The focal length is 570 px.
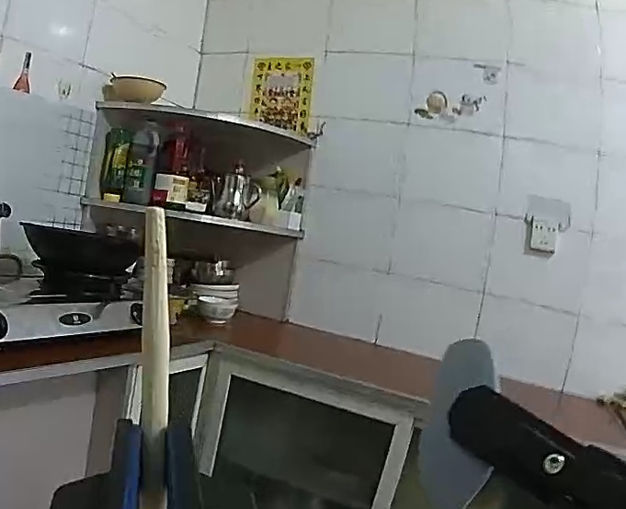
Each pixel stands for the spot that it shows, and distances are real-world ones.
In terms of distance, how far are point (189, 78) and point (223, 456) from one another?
4.805 feet

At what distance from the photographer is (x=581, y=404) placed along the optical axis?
1.53 metres

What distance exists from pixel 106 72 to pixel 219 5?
695mm

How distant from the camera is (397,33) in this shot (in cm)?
191.8

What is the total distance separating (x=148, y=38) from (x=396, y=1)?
0.92m

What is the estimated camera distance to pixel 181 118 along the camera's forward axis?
5.772ft

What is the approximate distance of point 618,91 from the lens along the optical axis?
5.360 feet

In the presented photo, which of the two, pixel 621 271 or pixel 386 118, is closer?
pixel 621 271

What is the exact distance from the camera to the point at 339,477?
134.5 centimetres

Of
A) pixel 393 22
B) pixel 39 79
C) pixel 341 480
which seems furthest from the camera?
pixel 393 22

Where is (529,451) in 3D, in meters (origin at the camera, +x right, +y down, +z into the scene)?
(0.061, 0.050, 0.140)

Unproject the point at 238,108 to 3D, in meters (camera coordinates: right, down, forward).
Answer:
(-0.268, -0.563, 2.135)

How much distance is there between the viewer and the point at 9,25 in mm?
1340

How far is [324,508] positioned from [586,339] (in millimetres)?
969

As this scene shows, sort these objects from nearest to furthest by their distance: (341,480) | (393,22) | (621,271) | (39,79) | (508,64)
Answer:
(341,480), (39,79), (621,271), (508,64), (393,22)

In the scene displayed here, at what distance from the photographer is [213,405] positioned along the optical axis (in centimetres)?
144.6

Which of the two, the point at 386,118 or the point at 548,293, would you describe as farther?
the point at 386,118

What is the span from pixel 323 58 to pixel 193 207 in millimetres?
752

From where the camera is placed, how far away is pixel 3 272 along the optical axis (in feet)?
4.37

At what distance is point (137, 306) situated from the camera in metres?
1.27

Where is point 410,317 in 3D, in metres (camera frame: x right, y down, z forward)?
(0.329, 0.199, 1.869)

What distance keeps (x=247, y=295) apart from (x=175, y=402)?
2.470 ft
